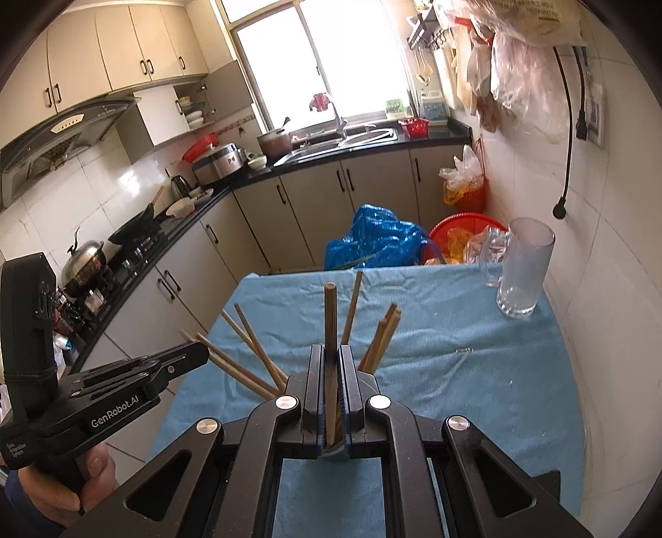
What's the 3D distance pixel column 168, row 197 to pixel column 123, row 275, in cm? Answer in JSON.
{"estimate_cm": 84.7}
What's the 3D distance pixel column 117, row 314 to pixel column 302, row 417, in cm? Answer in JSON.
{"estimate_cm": 106.3}
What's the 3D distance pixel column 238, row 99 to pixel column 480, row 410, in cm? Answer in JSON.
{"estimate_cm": 217.3}
